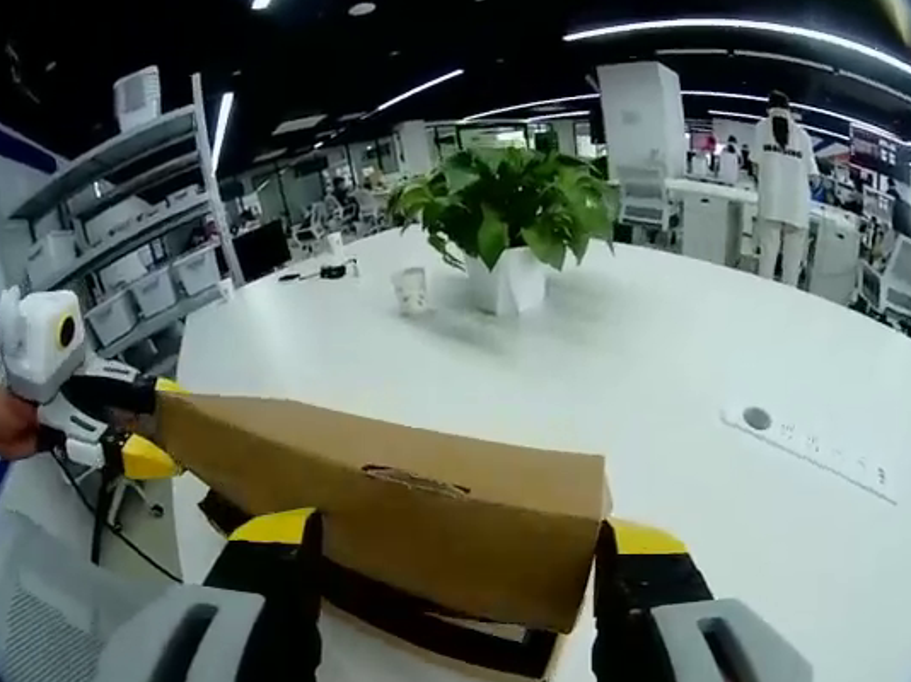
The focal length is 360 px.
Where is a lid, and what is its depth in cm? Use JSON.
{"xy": [388, 485], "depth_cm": 10.4}
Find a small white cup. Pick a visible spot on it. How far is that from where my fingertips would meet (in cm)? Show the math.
Where the fingertips would meet: at (486, 500), depth ≈ 12.8 cm
Small white cup: at (410, 294), depth ≈ 69.0 cm
Ahead = object depth - fingertip depth = 69.0 - 12.8 = 56.2 cm
Right of the fingertips ≈ -10.1 cm
Down from the fingertips ≈ -17.1 cm
Total distance = √(ahead² + right² + down²) = √(56.2² + (-10.1)² + (-17.1)²) = 59.6 cm
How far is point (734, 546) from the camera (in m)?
0.21
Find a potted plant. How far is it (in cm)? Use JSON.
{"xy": [507, 212], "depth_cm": 52.6}
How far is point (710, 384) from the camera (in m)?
0.39
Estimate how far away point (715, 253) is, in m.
2.35
